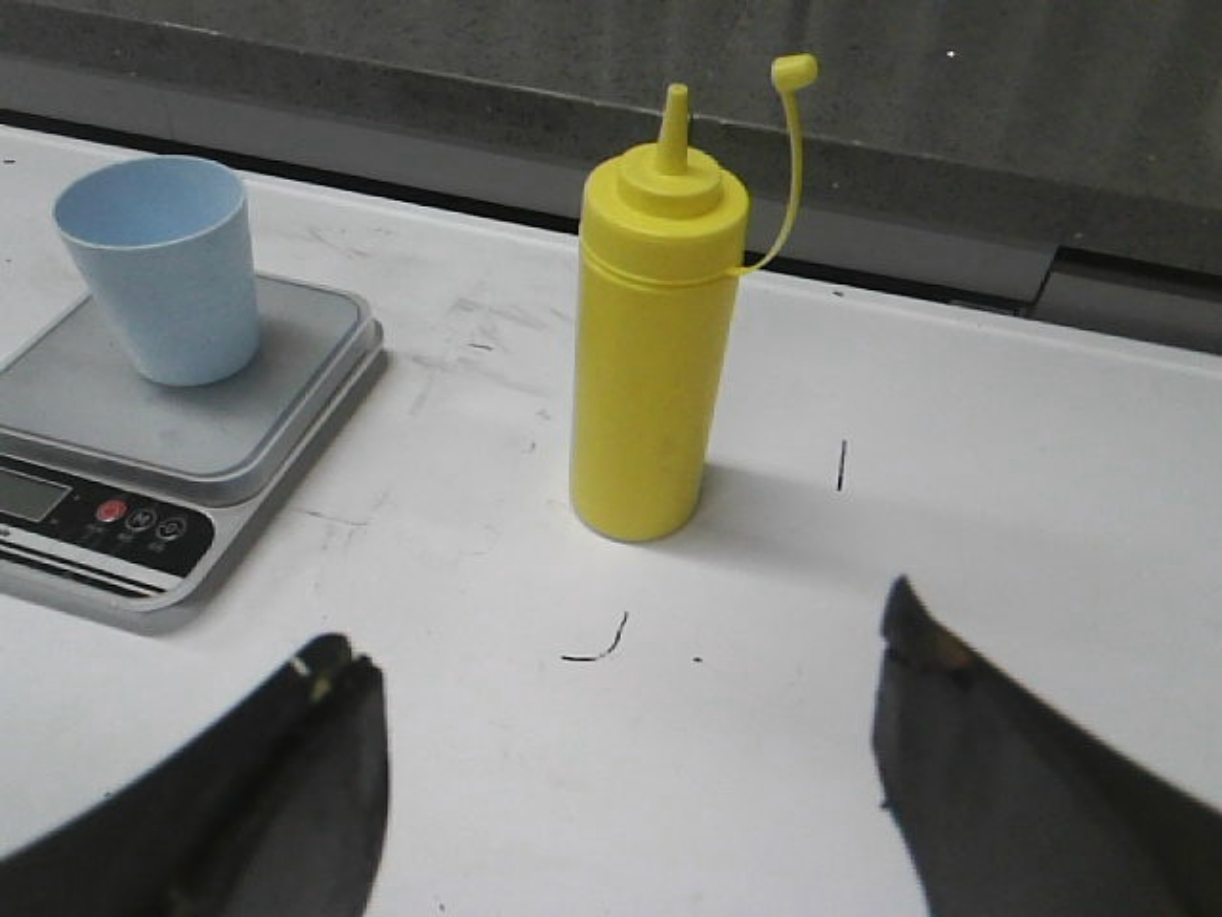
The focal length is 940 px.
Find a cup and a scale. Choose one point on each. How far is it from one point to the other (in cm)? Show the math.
Cup: pixel (172, 325), depth ~ 40.4 cm
Scale: pixel (138, 482), depth ~ 41.0 cm
Difference across the image ~ 6.9 cm
Depth difference = 41.0 - 40.4 = 0.6 cm
Straight-line distance = sqrt(difference across the image**2 + depth difference**2) = sqrt(6.9**2 + 0.6**2) = 6.9 cm
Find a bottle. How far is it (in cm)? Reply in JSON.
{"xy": [663, 211], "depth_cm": 32.8}
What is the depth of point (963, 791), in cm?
7.5
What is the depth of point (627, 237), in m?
0.326
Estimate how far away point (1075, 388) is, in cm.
53.4
